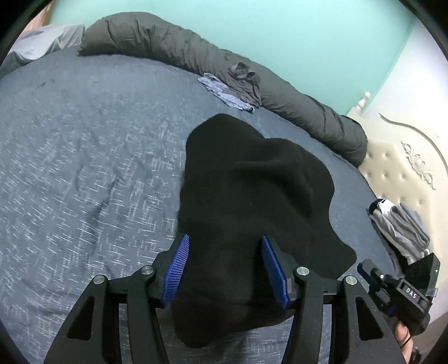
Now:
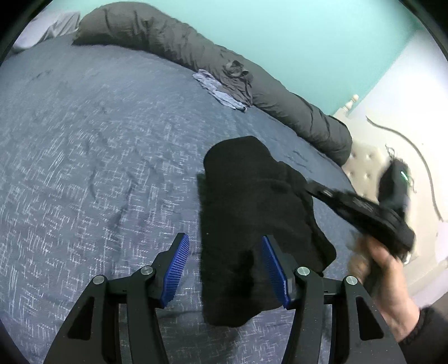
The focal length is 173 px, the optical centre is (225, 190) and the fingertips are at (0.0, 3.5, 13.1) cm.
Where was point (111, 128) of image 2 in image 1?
[105, 127]
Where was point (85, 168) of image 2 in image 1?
[73, 163]
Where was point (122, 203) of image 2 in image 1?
[103, 197]
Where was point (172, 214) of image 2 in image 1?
[155, 210]
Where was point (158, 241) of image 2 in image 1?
[137, 238]
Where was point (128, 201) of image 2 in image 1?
[110, 195]
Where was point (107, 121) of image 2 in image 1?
[102, 121]
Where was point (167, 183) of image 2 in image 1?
[155, 179]
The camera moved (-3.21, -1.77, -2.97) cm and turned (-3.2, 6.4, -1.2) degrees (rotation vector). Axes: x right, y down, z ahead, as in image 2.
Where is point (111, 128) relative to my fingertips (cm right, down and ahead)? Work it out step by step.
Match in image 1: (105, 127)
Lens distortion: too large to triangulate
Depth by eye ≈ 20.9 cm
Right of the camera ≈ -17.2 cm
Down from the camera ≈ -9.5 cm
Offset = (right, down, depth) − fingertips = (-17.2, -9.5, 20.9) − (0.0, 3.5, 13.1) = (-17.2, -13.0, 7.8) cm
Would closing now pinch that exact spot? no
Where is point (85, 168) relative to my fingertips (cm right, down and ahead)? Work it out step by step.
Match in image 1: (73, 163)
Lens distortion: too large to triangulate
Depth by eye ≈ 15.2 cm
Right of the camera ≈ -16.4 cm
Down from the camera ≈ -2.6 cm
Offset = (right, down, depth) − fingertips = (-16.4, -2.6, 15.2) − (0.0, 3.5, 13.1) = (-16.4, -6.1, 2.1) cm
Would closing now pinch that exact spot? no
